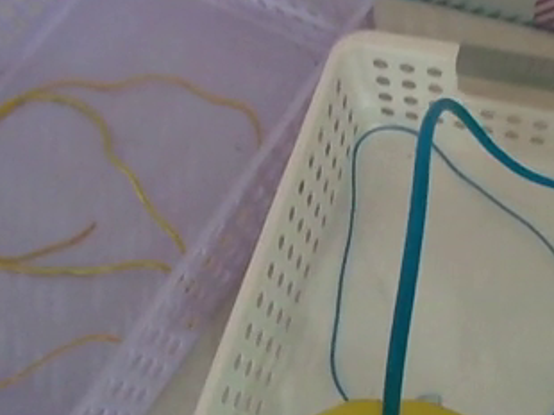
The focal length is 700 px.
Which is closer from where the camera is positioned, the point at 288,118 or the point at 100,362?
the point at 288,118

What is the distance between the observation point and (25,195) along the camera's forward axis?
1.562ft

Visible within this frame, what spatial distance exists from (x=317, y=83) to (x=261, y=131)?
0.095 metres

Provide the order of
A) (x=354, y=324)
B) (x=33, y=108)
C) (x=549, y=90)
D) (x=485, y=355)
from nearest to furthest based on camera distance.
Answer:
1. (x=549, y=90)
2. (x=485, y=355)
3. (x=354, y=324)
4. (x=33, y=108)

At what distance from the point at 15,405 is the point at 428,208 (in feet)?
0.848

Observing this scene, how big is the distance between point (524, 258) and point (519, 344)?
0.047 metres

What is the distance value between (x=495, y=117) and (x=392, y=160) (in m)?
0.070

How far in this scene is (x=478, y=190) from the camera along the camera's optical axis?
397 mm

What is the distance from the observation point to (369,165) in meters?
0.419

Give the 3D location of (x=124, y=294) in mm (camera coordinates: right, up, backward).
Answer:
(-88, -51, -432)

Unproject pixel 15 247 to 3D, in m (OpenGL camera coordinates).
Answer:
(-0.160, -0.024, -0.463)

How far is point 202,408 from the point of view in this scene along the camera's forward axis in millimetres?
309

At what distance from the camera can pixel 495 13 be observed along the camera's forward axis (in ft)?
1.514

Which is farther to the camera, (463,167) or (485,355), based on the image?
(463,167)

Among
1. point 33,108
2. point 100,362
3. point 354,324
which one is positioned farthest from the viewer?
point 33,108

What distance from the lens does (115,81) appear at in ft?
1.624

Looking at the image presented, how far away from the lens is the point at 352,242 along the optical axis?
0.405 m

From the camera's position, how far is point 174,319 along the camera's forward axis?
360 mm

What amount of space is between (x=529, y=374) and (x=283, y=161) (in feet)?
0.558

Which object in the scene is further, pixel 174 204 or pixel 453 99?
pixel 174 204

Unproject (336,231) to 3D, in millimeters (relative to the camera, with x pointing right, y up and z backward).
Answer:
(35, -14, -406)

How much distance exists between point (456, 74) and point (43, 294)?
10.86 inches

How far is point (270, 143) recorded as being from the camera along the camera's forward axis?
13.96 inches
